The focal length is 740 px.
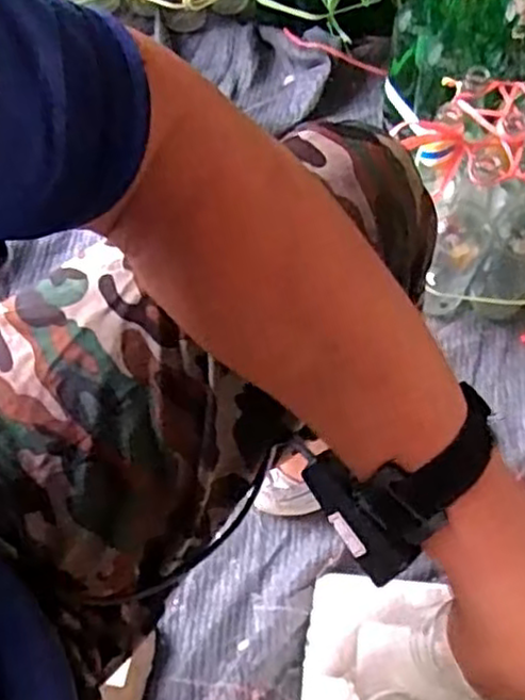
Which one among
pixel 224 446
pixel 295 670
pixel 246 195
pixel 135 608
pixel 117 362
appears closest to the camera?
pixel 246 195

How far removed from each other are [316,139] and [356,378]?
0.516 ft

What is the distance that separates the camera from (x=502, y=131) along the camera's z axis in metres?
0.753

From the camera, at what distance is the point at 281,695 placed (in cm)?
79.8

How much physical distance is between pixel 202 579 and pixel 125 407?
1.616ft

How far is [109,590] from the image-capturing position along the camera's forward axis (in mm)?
473

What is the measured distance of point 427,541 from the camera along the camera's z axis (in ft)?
1.092

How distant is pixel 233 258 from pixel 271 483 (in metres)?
0.524

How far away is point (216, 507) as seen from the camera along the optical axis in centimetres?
49.3

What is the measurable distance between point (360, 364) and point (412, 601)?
448 mm

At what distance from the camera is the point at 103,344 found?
40.9cm

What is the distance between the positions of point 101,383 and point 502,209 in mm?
573

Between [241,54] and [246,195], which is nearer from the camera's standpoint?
[246,195]

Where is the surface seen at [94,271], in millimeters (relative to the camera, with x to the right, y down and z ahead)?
(-96, -46, 423)

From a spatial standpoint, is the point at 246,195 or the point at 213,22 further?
the point at 213,22

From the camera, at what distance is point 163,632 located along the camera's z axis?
83.0 centimetres

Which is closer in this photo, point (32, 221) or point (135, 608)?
point (32, 221)

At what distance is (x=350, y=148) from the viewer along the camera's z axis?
0.407m

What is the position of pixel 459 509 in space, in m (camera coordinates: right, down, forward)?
(0.086, 0.069, 0.324)

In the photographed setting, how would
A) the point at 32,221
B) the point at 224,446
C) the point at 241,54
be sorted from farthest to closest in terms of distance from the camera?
the point at 241,54 → the point at 224,446 → the point at 32,221

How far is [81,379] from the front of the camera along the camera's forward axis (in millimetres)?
412

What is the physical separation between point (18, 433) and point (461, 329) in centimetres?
63.4

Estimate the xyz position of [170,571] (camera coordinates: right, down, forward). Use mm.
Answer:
(-60, 145, 505)
